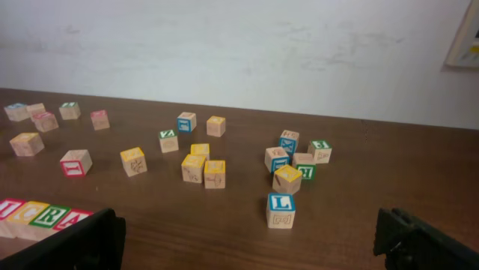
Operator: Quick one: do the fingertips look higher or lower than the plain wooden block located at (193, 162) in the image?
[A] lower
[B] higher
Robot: A
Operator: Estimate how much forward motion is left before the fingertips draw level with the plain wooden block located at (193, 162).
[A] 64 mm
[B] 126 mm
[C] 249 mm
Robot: C
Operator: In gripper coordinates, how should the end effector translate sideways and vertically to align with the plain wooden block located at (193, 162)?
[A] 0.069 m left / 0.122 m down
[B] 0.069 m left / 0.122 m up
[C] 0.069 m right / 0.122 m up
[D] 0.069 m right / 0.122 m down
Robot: A
